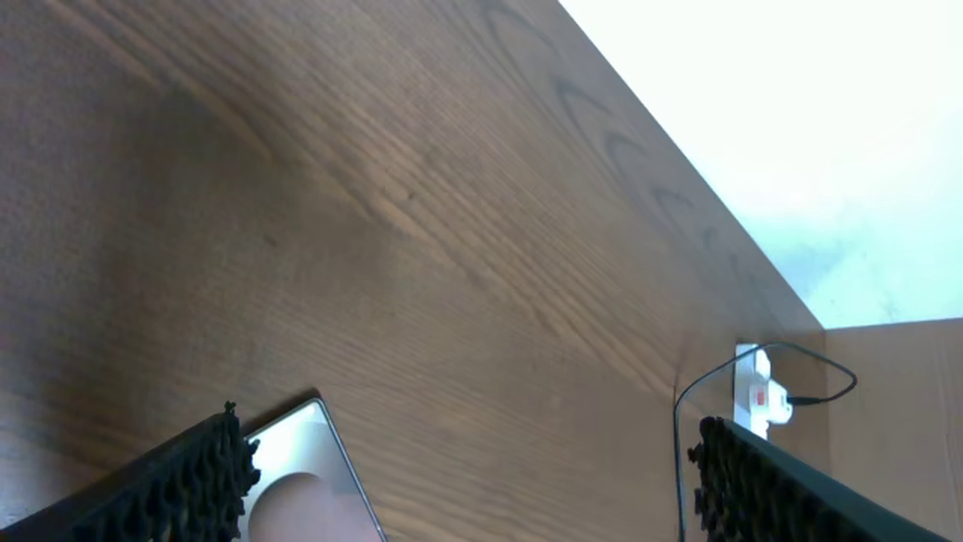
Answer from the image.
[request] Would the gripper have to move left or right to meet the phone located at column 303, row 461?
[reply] left
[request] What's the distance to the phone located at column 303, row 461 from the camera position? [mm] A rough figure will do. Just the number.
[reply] 266
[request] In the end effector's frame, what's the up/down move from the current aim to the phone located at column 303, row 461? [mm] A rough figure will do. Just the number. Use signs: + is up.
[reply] -138
